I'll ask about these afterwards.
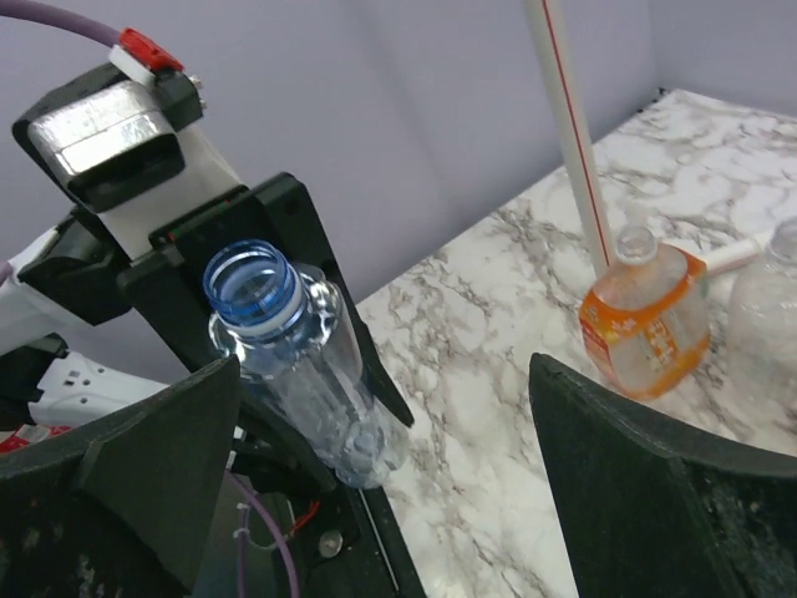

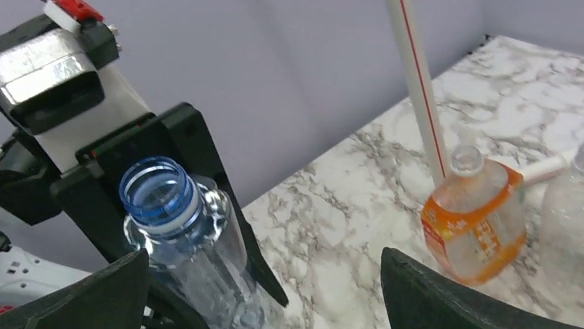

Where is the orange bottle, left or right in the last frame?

right

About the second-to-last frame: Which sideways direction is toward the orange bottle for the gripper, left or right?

right

